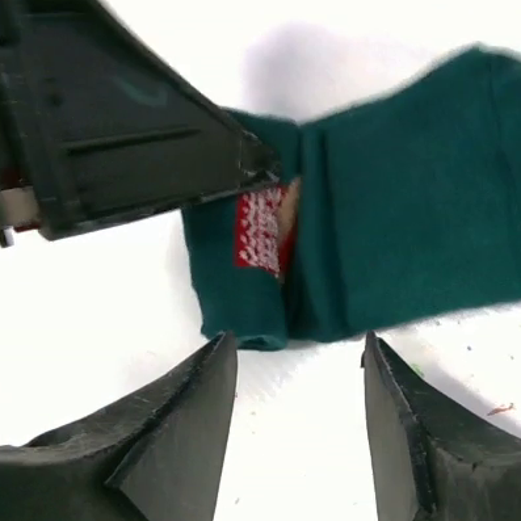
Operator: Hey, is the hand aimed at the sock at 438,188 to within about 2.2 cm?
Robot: No
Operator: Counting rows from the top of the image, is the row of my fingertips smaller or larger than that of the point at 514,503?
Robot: Smaller
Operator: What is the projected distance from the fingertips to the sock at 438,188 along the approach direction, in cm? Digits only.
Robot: 5.6
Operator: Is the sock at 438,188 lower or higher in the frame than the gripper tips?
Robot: Higher
